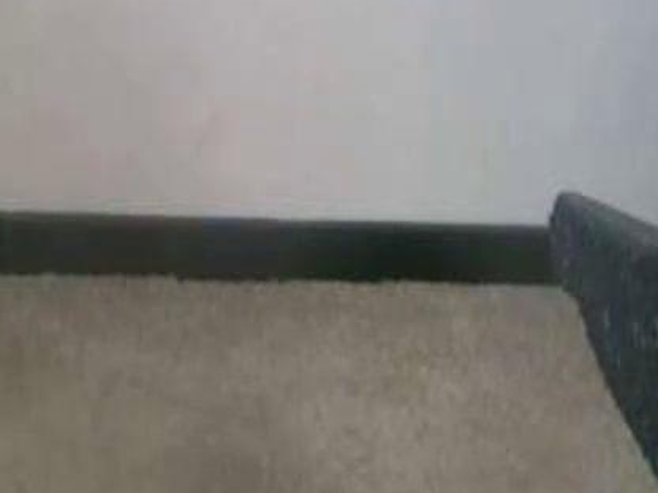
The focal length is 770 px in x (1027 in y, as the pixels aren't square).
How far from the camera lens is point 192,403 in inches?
25.63

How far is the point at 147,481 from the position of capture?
1.930ft

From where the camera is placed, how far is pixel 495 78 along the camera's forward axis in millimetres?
760

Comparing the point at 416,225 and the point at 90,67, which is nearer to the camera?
the point at 90,67

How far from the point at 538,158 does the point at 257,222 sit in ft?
0.92

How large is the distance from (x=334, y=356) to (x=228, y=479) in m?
0.16

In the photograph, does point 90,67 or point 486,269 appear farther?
point 486,269

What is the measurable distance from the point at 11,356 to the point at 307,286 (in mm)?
295

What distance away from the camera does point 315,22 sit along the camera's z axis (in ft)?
2.28

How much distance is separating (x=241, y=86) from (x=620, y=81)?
0.36 meters

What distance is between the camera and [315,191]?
76.7cm

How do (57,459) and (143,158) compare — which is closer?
(57,459)

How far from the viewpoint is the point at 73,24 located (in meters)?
0.64

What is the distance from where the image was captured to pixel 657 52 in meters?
0.79

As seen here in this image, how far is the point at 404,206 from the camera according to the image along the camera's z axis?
79.6 centimetres

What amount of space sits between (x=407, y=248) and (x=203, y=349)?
22.9 centimetres

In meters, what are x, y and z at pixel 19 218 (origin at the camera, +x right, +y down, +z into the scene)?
(-0.295, -0.020, 0.697)

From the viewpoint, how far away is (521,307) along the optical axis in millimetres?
828

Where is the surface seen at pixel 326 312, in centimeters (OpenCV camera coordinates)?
(-0.6, 4.7, 76.5)

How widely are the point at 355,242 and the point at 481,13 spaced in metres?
0.20

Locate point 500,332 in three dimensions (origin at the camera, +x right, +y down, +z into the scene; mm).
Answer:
(159, 61, 791)
